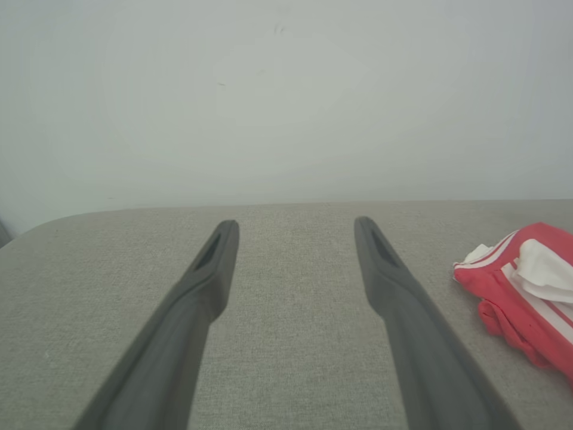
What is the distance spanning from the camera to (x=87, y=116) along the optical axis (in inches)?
22.29

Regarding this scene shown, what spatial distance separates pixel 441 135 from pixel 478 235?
297 millimetres

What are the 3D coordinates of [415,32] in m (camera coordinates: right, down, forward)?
(0.228, -0.324, 0.484)

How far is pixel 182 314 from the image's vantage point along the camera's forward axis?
0.070 metres

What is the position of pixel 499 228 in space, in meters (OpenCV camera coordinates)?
(0.291, 0.019, 0.373)

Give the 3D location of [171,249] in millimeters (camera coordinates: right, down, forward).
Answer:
(-139, 42, 363)

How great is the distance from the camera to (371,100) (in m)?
0.543

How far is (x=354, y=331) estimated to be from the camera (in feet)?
0.814

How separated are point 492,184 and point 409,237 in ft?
1.420

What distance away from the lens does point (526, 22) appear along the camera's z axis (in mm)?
469

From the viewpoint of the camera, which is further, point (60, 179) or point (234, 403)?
point (60, 179)

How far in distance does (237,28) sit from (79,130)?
0.365m

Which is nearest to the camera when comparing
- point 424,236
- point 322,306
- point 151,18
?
point 322,306

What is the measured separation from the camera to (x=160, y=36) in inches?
19.52

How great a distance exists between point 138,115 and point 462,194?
0.709 meters

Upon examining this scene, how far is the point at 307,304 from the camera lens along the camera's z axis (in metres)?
0.275

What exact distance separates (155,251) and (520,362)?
38.1 cm

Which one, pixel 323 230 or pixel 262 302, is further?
pixel 323 230

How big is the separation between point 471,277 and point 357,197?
0.404 meters

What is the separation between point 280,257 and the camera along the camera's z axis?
337 millimetres

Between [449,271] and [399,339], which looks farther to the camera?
[449,271]

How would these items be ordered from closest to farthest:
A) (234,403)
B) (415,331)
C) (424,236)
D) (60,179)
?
1. (415,331)
2. (234,403)
3. (424,236)
4. (60,179)

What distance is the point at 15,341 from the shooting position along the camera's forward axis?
0.262m
